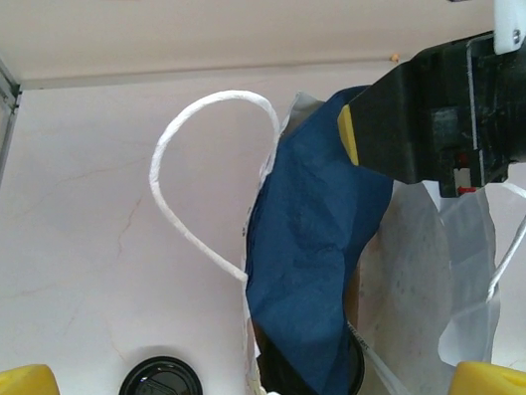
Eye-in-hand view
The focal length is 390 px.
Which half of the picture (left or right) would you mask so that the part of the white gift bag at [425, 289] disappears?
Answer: right
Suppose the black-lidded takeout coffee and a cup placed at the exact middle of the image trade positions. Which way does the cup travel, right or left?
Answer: right
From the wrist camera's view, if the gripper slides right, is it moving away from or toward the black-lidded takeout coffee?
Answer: toward
